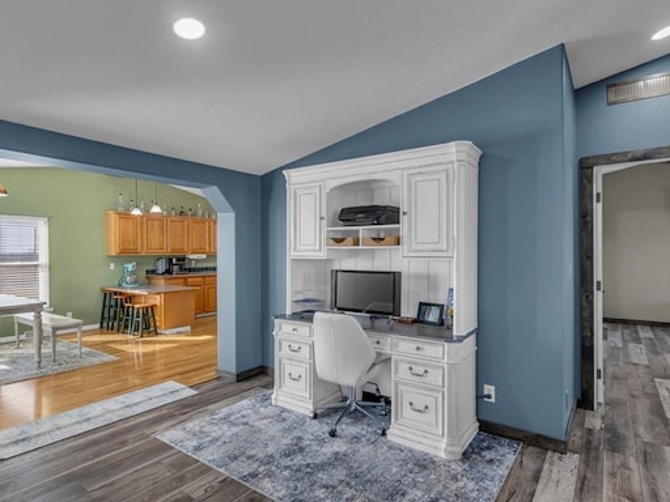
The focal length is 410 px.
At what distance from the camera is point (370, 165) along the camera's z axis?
3.30 metres

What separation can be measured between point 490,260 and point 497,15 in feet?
5.39

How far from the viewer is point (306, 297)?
13.1ft

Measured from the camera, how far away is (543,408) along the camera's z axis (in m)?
2.95

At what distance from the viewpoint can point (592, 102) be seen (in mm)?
3704

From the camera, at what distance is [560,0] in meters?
2.37

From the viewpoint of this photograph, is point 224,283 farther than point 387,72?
Yes

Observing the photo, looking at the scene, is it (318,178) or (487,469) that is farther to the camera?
(318,178)

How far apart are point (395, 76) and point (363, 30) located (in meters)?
0.67

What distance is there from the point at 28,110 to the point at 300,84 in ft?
5.93

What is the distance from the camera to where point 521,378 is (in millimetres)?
3039

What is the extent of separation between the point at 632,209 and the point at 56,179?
9711mm

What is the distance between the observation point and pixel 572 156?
3420 mm

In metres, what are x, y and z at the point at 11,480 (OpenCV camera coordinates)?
(-1.98, 1.40, 2.39)

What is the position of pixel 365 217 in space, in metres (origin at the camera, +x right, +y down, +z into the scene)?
(0.25, -0.27, 3.40)

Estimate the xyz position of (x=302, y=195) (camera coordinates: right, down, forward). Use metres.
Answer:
(-0.30, -0.50, 3.69)

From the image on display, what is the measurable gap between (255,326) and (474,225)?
2.62 m

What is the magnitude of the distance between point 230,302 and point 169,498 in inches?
90.3

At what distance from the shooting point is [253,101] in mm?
3010

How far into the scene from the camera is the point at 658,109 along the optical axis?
11.1ft

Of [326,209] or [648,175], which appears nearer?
[326,209]

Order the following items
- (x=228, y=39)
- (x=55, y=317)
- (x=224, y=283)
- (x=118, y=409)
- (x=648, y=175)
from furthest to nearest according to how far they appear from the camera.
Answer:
1. (x=648, y=175)
2. (x=55, y=317)
3. (x=224, y=283)
4. (x=118, y=409)
5. (x=228, y=39)

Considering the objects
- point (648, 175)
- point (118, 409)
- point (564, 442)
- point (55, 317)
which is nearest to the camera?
point (564, 442)
